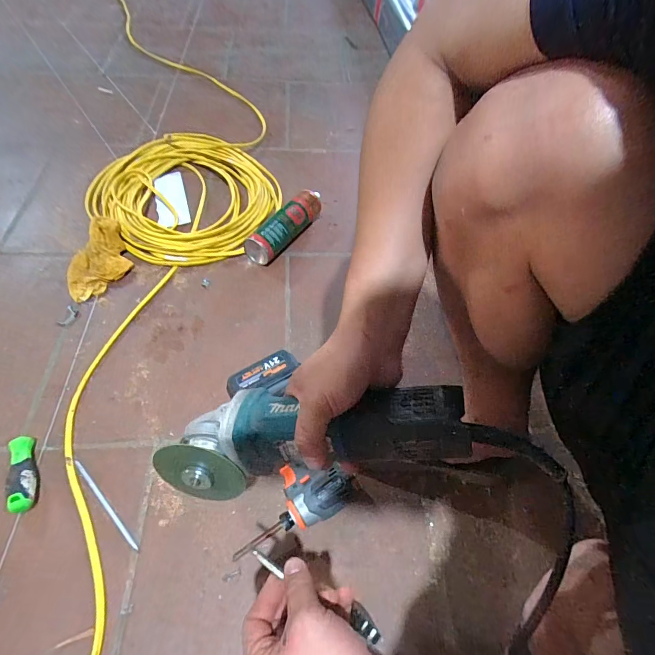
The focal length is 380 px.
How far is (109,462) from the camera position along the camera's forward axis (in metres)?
0.57

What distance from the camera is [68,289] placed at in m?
0.74

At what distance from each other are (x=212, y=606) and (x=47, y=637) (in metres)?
0.19

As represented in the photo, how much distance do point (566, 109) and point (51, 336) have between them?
791 mm

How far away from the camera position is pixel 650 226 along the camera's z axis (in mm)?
216

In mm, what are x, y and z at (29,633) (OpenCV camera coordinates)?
(-358, 367, 460)

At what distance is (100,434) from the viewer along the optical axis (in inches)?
23.30

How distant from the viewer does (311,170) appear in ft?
3.22

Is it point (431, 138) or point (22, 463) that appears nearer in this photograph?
point (431, 138)

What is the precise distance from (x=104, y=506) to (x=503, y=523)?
1.856ft

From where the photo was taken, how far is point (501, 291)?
0.28 meters

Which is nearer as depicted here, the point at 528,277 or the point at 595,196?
the point at 595,196

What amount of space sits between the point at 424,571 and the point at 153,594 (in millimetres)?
352

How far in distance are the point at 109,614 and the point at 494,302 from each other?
575mm

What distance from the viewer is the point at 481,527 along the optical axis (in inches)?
21.26

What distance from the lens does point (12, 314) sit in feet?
2.32

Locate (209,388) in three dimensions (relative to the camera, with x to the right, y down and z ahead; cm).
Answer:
(-19.7, 10.2, 64.1)

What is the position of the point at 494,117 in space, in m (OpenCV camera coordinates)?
(0.104, -0.130, 0.237)

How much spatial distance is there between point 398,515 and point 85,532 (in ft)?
1.43

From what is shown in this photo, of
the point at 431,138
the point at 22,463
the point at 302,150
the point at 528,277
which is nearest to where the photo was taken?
the point at 528,277

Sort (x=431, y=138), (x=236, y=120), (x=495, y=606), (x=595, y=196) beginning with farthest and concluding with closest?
(x=236, y=120) > (x=495, y=606) > (x=431, y=138) > (x=595, y=196)

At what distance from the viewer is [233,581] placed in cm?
49.4

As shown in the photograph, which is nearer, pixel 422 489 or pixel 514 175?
pixel 514 175
